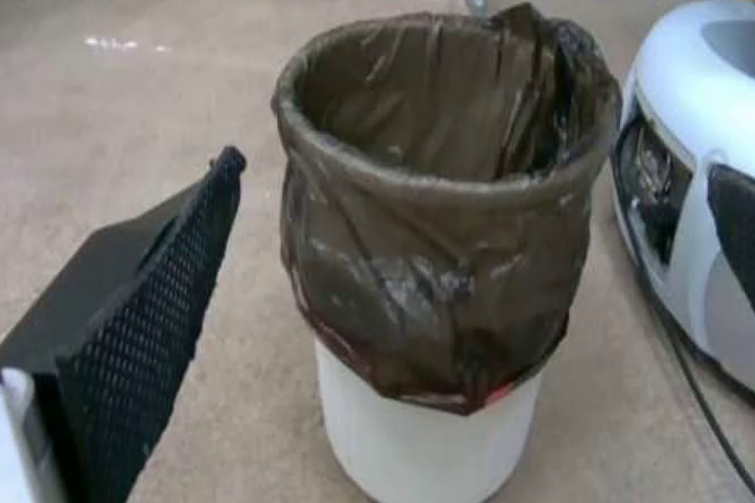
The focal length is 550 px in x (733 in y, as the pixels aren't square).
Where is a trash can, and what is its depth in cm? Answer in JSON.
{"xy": [440, 248], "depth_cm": 33.0}
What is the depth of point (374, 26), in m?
0.496
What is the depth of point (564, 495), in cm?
47.3
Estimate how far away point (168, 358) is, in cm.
8.8
